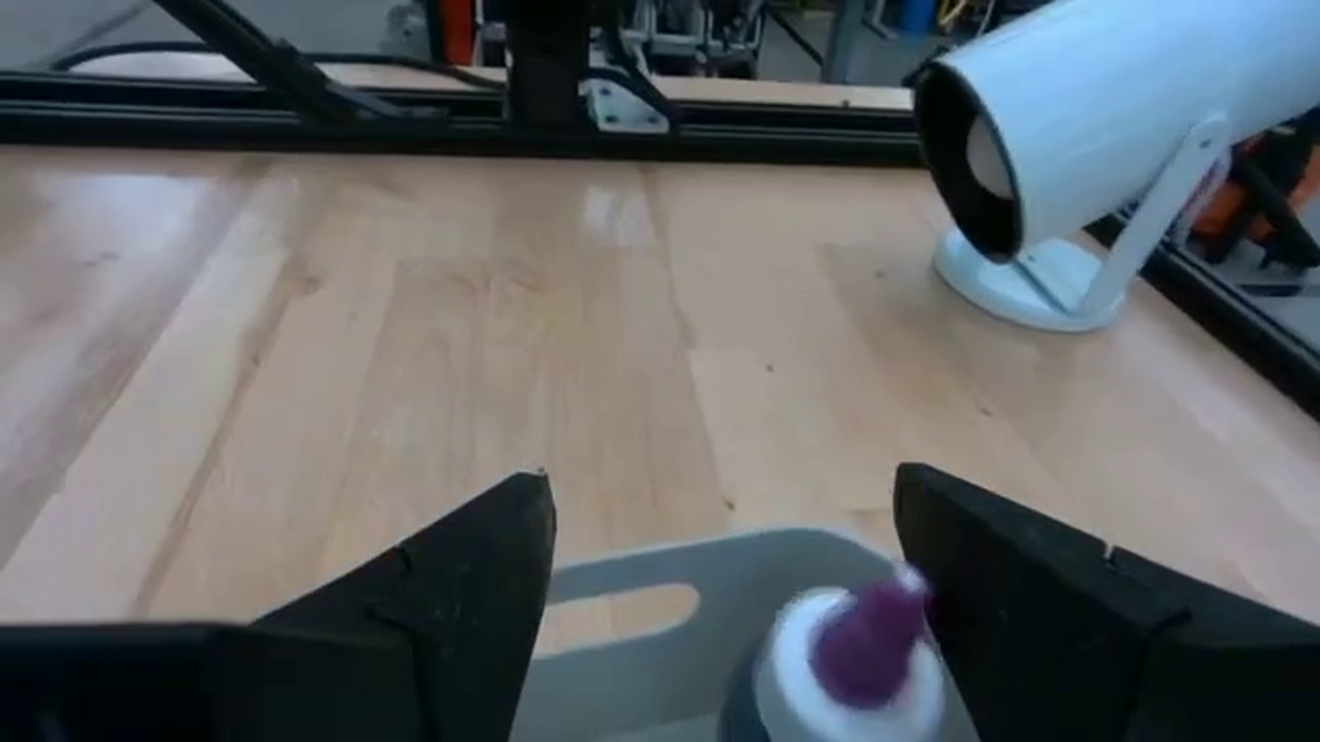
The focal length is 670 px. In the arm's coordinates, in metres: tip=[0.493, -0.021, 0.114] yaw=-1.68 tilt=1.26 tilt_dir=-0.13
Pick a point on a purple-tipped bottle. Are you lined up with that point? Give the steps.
Purple-tipped bottle: pixel (856, 650)
Going straight down, the gripper lands: below the picture
Offset right in the picture ≈ 0.018 m
Offset up in the picture ≈ -0.022 m (measured parallel to the ground, though from here the point appears above the landing spot)
Picture right, in the arm's axes = (cos(yaw), sin(yaw)) = (cos(-1.68), sin(-1.68)) = (-0.109, -0.994)
Picture up, in the arm's axes = (-sin(yaw), cos(yaw)) = (0.994, -0.109)
Move = offset right · picture right + offset up · picture up = 0.018 · (-0.109, -0.994) + (-0.022) · (0.994, -0.109) = (-0.024, -0.015) m
Goal = tip + move = (0.493, -0.021) + (-0.024, -0.015) = (0.469, -0.036) m
Length of the move = √((-0.024)² + (-0.015)²) = 0.028 m
Lined up (within 0.02 m)? 0.028 ≥ 0.02, so no
